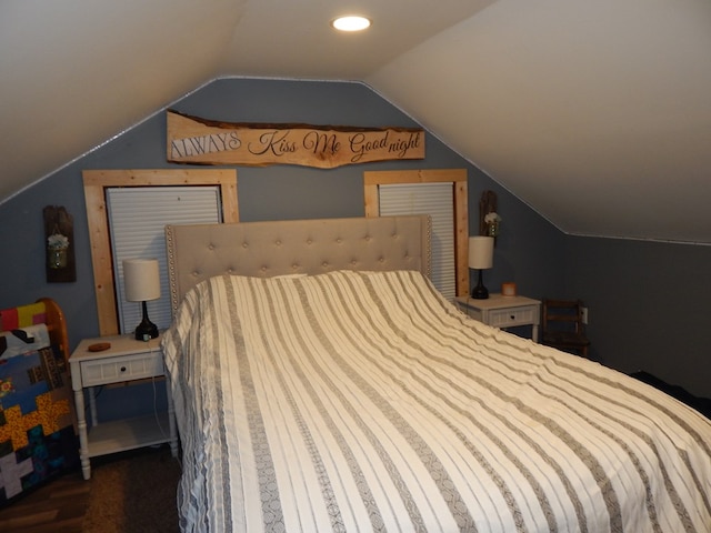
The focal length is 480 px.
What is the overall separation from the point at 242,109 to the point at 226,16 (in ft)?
3.79

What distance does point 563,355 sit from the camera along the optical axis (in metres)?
1.93

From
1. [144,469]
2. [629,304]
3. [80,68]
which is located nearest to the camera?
[80,68]

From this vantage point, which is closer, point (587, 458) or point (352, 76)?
point (587, 458)

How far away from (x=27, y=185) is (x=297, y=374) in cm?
187

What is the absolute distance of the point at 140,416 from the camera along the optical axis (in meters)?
2.91

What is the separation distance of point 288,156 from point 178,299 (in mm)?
1120

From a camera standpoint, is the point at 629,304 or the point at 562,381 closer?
the point at 562,381

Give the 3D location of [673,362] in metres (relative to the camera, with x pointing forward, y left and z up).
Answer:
(3.01, -2.01, -0.61)

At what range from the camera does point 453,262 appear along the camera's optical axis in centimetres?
355

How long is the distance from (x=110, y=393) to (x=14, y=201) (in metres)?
1.20

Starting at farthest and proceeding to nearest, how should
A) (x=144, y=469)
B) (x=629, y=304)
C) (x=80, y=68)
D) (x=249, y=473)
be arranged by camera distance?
(x=629, y=304) > (x=144, y=469) > (x=80, y=68) > (x=249, y=473)

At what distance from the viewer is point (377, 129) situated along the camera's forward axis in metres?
3.24

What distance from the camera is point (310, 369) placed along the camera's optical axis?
1.98 metres

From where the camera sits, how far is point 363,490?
1112 millimetres

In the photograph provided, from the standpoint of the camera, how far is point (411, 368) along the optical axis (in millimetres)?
1951

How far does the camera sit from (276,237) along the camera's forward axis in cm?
294

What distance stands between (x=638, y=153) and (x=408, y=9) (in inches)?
52.0

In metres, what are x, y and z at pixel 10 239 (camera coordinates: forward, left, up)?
(2.57, 1.86, 0.15)

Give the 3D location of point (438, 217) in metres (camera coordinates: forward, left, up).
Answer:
(3.47, -0.60, 0.36)

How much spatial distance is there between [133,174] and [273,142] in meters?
0.85

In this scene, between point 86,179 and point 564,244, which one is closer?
point 86,179

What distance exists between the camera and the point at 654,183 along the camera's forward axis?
2498mm
